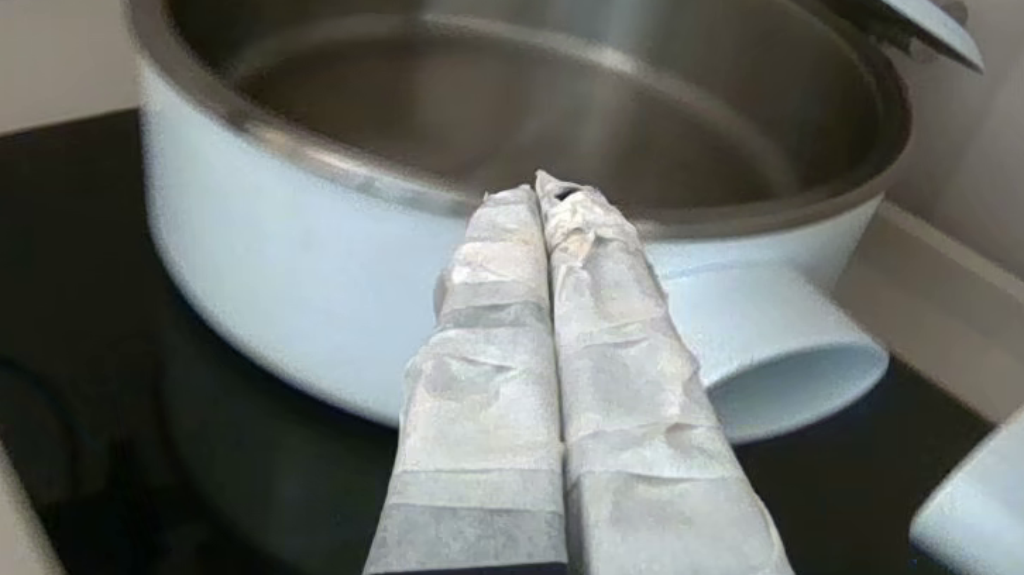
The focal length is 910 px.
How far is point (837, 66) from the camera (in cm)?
41.1
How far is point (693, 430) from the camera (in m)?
0.091
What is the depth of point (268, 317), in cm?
32.6
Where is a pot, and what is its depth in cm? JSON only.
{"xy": [418, 41], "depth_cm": 52.1}
